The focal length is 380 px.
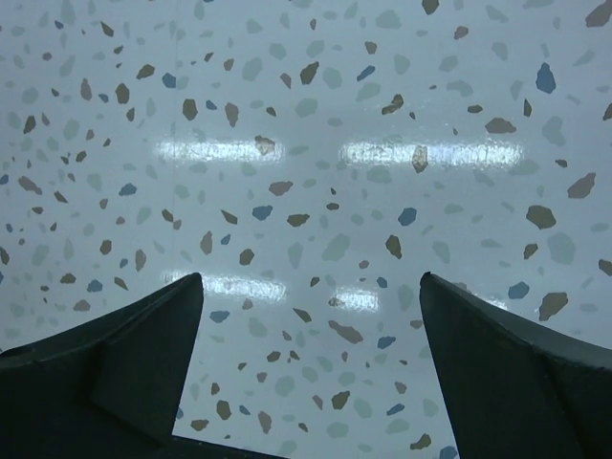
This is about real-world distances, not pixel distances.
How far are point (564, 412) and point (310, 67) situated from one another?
0.297m

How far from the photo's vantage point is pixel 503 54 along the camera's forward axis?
0.273 metres

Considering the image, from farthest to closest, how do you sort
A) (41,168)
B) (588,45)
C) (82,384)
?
(41,168), (588,45), (82,384)

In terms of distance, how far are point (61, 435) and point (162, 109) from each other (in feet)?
1.055

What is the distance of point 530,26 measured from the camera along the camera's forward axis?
268mm

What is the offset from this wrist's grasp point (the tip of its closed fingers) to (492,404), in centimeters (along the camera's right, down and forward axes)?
(4.4, 2.2, -6.0)

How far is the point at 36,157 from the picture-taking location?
371 mm

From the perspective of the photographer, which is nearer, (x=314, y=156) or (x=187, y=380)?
(x=314, y=156)

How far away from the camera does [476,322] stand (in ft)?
0.319

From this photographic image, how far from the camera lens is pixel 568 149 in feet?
0.881

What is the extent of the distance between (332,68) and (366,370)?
0.249m

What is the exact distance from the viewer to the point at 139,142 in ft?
1.129

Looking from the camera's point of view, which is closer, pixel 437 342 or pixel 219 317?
pixel 437 342

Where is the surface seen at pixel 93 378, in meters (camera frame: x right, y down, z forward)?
(-0.045, 0.029, 0.075)

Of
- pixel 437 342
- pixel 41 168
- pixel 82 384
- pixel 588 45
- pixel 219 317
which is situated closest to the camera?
pixel 82 384

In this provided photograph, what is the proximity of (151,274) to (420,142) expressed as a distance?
266 mm

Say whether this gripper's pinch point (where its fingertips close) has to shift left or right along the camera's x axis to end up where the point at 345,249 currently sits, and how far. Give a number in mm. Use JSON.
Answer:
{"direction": "right", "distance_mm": 28}

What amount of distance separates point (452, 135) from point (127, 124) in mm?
286

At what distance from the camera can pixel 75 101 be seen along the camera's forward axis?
0.356 meters

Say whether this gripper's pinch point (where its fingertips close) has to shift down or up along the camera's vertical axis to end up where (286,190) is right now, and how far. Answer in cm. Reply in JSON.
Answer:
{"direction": "up", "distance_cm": 5.5}

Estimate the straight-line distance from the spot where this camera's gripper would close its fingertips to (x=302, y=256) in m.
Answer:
0.169

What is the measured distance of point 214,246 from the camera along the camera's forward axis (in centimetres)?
33.5

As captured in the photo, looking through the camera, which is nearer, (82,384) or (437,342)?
(82,384)

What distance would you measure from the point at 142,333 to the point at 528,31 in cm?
31.5

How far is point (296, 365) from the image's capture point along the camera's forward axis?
1.071 feet

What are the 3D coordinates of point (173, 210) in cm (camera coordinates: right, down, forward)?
(-12.7, -2.2, 34.1)

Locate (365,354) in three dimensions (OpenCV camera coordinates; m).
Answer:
(0.043, 0.099, 0.312)
